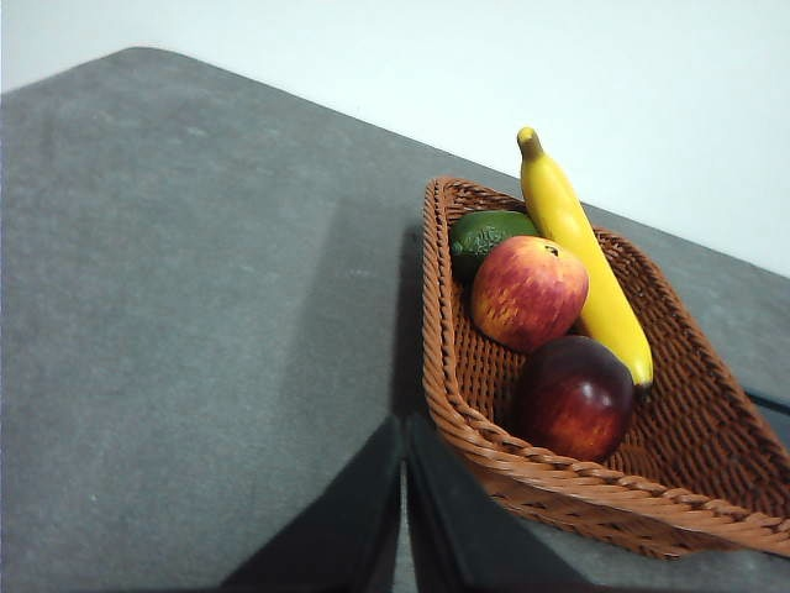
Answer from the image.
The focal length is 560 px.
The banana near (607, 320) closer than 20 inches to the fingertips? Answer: Yes.
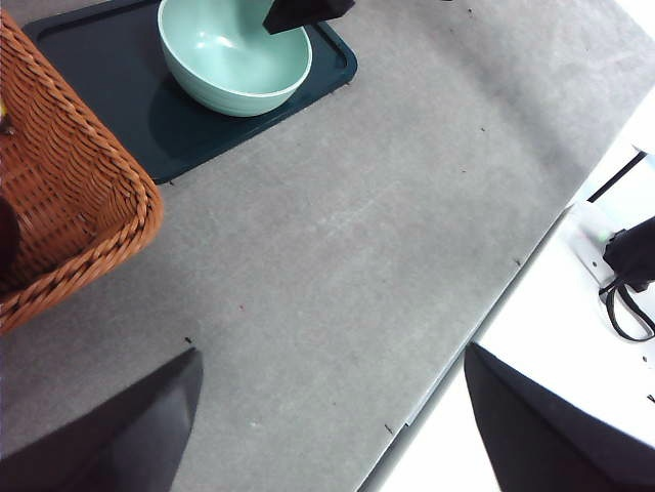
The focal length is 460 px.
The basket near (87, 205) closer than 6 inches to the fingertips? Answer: No.
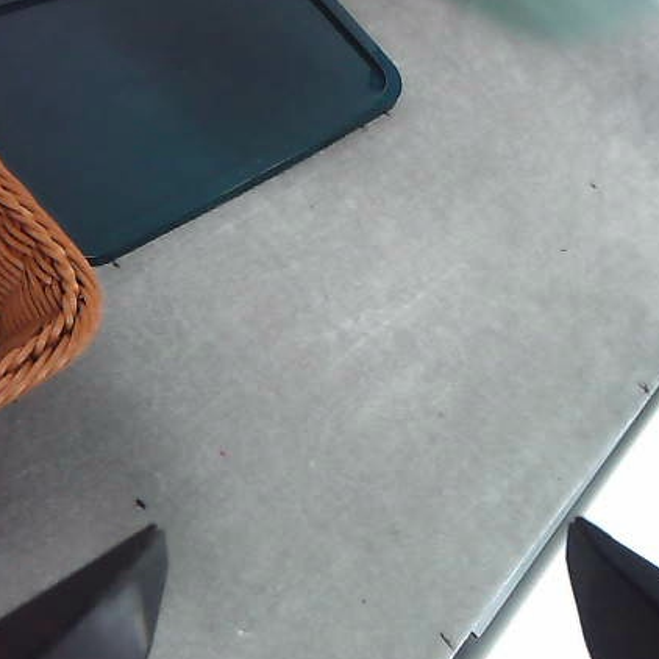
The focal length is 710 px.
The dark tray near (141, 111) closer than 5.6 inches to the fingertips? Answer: No.
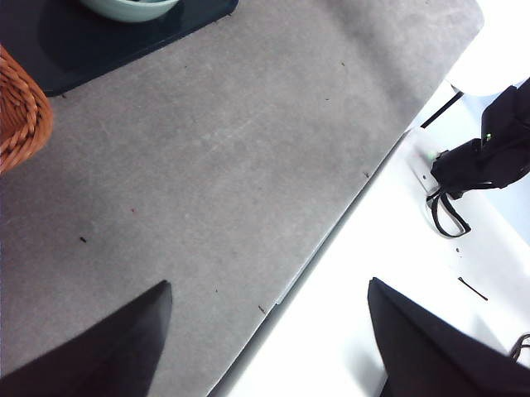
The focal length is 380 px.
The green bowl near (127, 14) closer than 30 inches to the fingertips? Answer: Yes.
